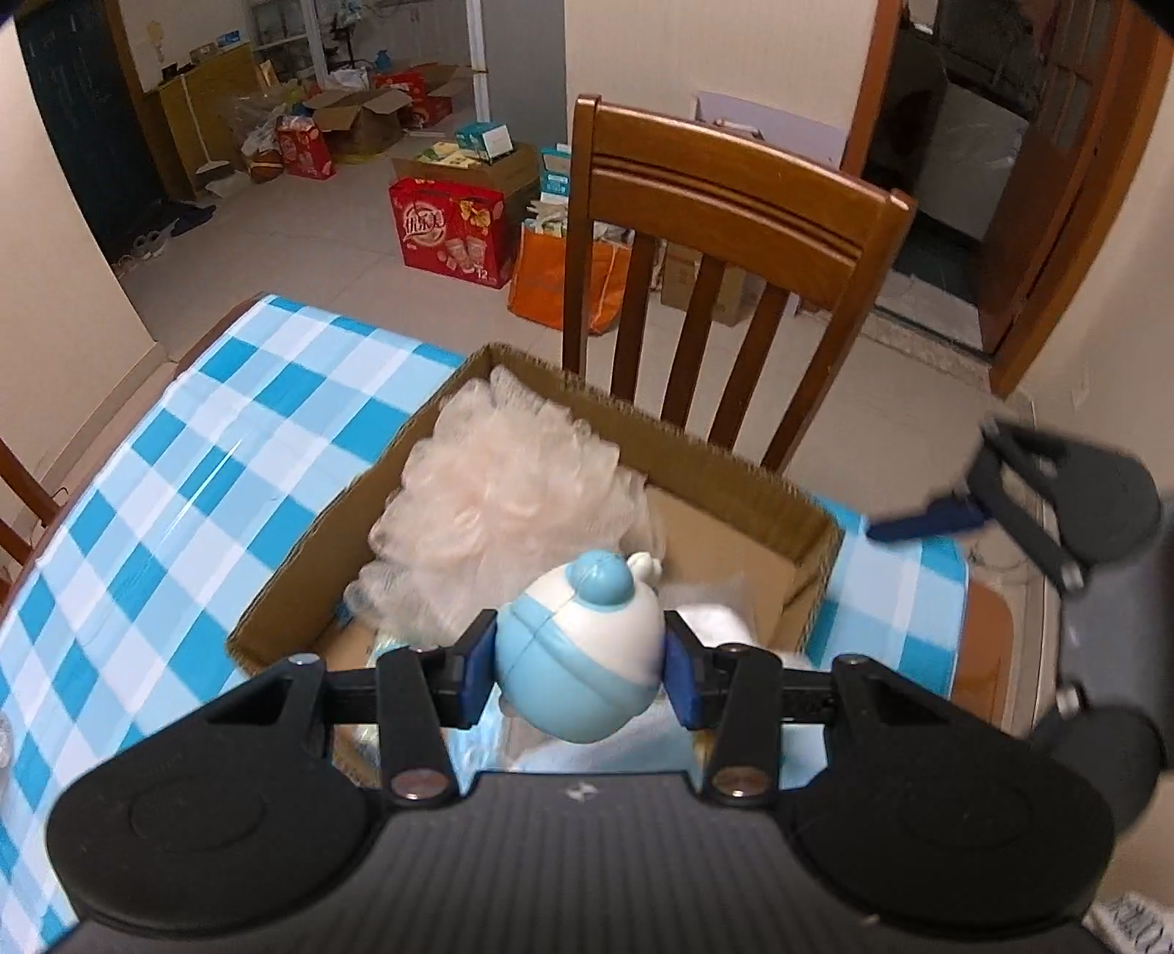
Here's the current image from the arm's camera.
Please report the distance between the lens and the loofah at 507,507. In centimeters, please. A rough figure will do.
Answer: Approx. 23 cm
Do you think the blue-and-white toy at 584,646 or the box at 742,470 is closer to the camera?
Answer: The blue-and-white toy
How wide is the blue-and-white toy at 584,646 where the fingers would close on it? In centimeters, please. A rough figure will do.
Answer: Approx. 4 cm
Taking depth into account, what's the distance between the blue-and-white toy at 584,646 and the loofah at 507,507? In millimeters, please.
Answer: Approx. 119 mm
